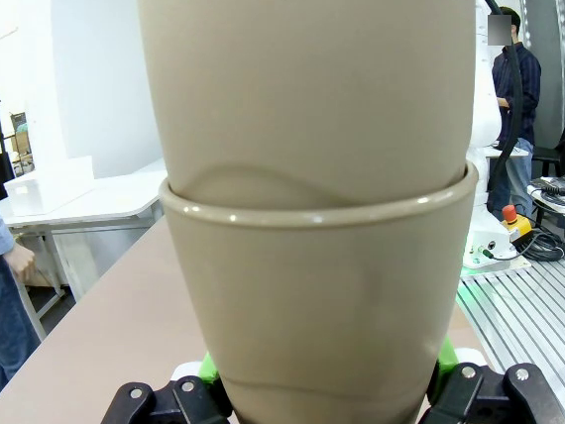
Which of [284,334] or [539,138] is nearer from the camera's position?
[284,334]

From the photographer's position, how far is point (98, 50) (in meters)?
1.963

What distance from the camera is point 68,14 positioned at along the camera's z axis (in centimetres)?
160.4

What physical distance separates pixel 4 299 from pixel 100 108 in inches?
61.30

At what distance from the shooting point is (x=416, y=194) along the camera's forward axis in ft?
0.197

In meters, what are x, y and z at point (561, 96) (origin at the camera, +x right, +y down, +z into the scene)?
(2.496, -1.053, 2.416)

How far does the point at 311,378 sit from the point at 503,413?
0.059 meters

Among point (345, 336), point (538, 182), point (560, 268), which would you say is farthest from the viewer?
point (538, 182)

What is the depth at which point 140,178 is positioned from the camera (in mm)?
1507

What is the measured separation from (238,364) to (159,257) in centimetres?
65.9

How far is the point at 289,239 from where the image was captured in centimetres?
6.0

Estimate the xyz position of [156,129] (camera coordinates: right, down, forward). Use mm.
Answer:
(-1072, -702, 2870)

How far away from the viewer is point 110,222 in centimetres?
117.1

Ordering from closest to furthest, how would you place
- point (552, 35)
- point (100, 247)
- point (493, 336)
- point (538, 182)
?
1. point (493, 336)
2. point (538, 182)
3. point (100, 247)
4. point (552, 35)

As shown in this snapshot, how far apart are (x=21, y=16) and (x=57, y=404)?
213.5 cm

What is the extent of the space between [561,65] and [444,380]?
11.745 feet

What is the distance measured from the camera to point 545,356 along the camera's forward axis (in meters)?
0.462

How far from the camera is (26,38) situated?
1.489m

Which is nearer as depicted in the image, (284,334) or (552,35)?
(284,334)

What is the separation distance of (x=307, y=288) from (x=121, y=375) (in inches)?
16.26

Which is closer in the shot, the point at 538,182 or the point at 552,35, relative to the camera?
the point at 538,182

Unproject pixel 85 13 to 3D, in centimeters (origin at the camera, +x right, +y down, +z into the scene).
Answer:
(-123.0, -123.8, 176.3)

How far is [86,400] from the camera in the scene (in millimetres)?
330
